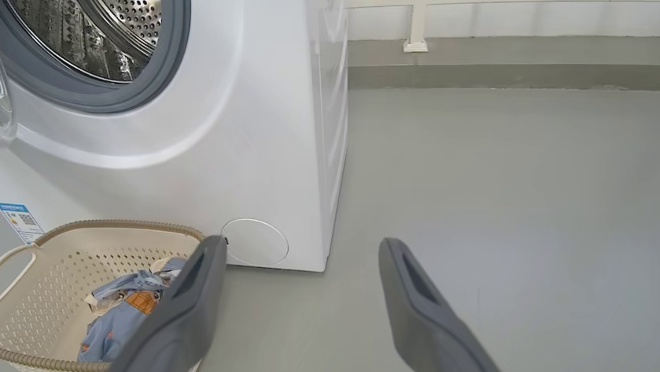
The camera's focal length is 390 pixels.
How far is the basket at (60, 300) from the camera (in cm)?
49.1
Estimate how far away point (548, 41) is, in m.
1.093
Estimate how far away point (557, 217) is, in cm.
65.5
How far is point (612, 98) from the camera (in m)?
0.966
